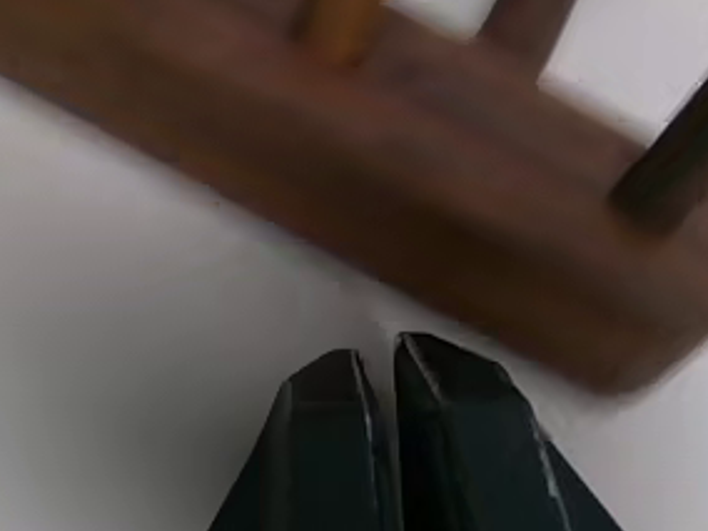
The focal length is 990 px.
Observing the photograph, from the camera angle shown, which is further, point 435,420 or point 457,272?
point 457,272

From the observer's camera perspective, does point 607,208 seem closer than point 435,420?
No

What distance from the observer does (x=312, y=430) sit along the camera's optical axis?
74mm

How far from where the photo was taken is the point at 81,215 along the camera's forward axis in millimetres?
108

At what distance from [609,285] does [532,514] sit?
40mm

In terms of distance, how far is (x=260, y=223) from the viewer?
11.2 centimetres

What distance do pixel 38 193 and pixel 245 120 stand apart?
0.025m

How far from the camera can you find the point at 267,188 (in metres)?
0.110

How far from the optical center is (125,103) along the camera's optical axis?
0.111m

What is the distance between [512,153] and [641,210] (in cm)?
1.5

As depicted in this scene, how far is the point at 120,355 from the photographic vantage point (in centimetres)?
10.0

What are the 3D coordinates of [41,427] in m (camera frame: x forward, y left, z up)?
(0.095, 0.031, -0.016)

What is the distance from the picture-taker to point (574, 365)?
0.360ft

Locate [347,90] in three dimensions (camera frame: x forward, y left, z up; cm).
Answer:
(10.6, 0.1, 1.8)

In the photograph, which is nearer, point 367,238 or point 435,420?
point 435,420

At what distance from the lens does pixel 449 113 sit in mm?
108

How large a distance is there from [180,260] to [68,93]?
2.4cm

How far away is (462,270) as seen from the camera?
0.106 meters

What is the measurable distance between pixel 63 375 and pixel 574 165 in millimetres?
58

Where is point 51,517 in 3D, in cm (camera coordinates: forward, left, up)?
(9.0, 2.9, -2.4)
